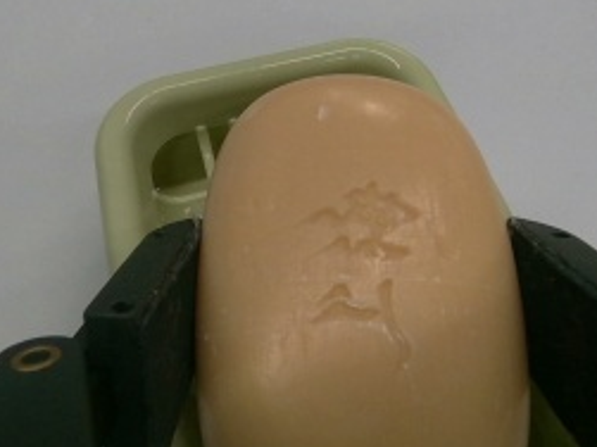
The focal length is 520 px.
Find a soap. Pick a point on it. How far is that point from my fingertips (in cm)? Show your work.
Where the fingertips would meet: at (343, 260), depth ~ 11.4 cm
Soap: at (365, 410), depth ~ 6.9 cm
Forward = object depth - fingertip depth = 6.9 - 11.4 = -4.5 cm
Right of the fingertips ~ -0.1 cm
Down from the fingertips ~ 1.7 cm
Straight-line distance = sqrt(forward**2 + right**2 + down**2) = sqrt((-4.5)**2 + (-0.1)**2 + 1.7**2) = 4.8 cm
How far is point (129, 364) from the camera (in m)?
0.07
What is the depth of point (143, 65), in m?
0.17
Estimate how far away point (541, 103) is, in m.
0.17
